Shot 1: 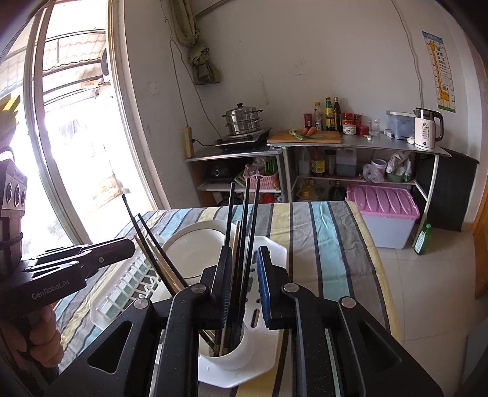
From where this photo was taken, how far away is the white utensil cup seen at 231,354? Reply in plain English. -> Estimated at 146 mm.
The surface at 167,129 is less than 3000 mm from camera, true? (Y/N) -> Y
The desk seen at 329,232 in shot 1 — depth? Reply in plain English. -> I'd say 370 mm.
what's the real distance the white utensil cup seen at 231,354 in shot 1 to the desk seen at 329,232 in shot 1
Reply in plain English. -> Around 313 mm.
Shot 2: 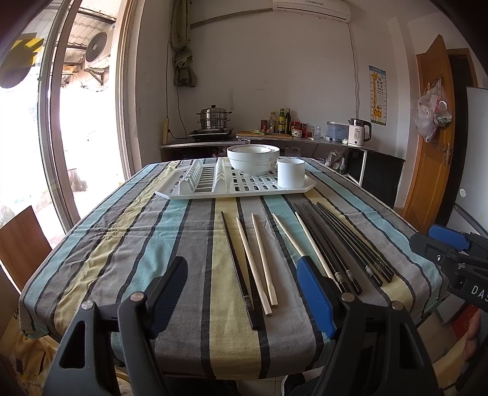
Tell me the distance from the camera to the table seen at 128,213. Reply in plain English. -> The camera is 348 mm from the table seen at 128,213.
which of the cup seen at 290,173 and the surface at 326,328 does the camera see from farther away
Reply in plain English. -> My answer is the cup seen at 290,173.
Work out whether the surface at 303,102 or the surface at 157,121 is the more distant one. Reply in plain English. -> The surface at 303,102 is further.
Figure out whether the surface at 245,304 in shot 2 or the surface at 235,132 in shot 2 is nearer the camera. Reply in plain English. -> The nearer one is the surface at 245,304 in shot 2.
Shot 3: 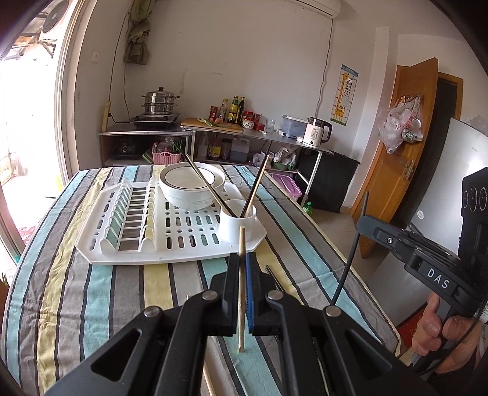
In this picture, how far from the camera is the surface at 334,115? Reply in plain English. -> The depth is 1619 mm.
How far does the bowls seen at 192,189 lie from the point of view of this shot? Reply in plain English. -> The camera is 366 mm from the bowls seen at 192,189.
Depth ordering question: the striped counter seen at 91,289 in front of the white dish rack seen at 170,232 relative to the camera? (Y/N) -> Y
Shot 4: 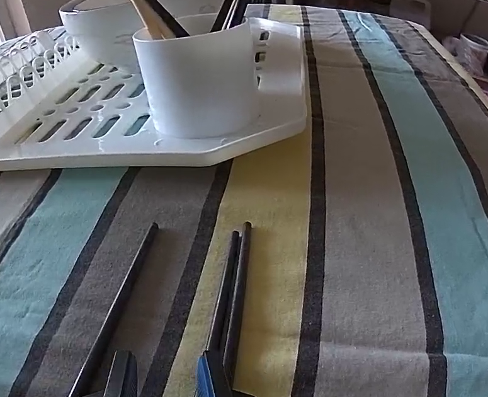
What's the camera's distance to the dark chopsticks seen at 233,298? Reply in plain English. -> Its depth is about 149 mm.
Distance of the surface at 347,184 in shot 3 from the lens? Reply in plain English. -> I'd estimate 1861 mm.
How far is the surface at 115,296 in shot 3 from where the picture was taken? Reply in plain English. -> It's 216 mm away.
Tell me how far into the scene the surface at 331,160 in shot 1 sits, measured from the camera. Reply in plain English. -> The surface at 331,160 in shot 1 sits about 1244 mm away.
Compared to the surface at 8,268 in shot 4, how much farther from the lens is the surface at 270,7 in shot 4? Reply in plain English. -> 357 mm, approximately.
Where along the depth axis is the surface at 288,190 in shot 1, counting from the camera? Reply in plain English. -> I'd say 1195 mm.
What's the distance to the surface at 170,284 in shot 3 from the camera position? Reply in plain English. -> The surface at 170,284 in shot 3 sits about 264 mm away.
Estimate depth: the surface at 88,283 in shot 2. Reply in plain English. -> Looks like 170 mm.
